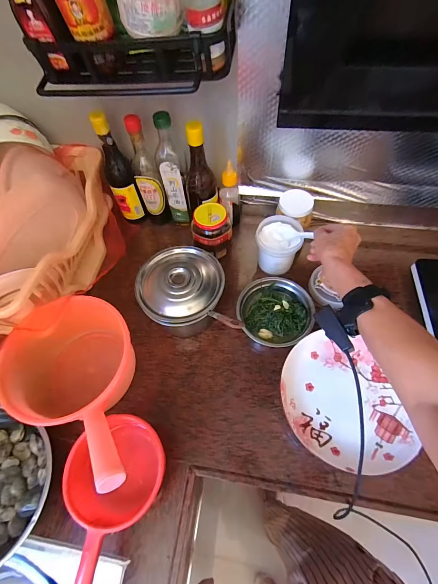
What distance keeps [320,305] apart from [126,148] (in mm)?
562

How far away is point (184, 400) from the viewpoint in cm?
52.7

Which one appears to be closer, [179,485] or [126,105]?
[179,485]

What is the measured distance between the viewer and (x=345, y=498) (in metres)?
0.44

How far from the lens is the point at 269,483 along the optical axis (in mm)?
459

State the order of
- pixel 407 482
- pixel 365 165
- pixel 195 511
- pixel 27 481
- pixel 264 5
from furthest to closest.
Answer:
1. pixel 195 511
2. pixel 365 165
3. pixel 264 5
4. pixel 27 481
5. pixel 407 482

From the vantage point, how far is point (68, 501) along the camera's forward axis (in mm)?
396

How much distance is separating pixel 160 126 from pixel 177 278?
29.0 centimetres

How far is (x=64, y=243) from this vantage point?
0.59 meters

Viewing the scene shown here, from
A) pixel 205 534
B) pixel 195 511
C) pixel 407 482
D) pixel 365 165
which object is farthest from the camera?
pixel 205 534

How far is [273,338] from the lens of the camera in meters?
0.56

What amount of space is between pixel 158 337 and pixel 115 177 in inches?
14.54

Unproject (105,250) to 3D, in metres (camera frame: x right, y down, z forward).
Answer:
(-0.279, -0.102, 0.710)

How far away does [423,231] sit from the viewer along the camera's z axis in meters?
0.72

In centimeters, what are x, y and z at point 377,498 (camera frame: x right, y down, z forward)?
(24.1, 31.3, 43.6)

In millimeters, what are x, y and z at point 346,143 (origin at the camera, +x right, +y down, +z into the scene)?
(349, -405, 786)

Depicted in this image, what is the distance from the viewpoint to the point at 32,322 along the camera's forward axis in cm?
51.0

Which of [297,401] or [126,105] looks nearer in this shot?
[297,401]

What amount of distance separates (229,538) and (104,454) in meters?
1.80

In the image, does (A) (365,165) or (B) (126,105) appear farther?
(A) (365,165)

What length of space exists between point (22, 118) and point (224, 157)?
0.43 metres

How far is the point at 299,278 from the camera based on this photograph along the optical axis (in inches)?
26.17

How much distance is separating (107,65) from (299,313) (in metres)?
0.52
